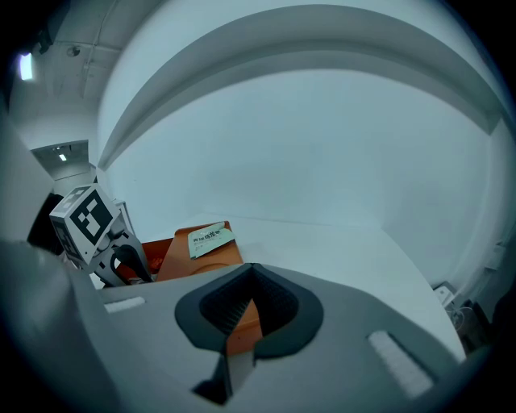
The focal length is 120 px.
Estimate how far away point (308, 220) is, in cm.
42.9
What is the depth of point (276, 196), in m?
0.448
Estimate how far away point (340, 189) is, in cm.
36.0
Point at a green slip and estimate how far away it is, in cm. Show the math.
Position in the image: (208, 239)
Edge pixels: (188, 247), (229, 229)
Size in pixels = √((229 - 188)² + (247 - 229)²) = 45 px
True size ≈ 8.8 cm
Distance = focal length · true size / size in pixels = 120 · 8.8 / 45 = 23.5 cm
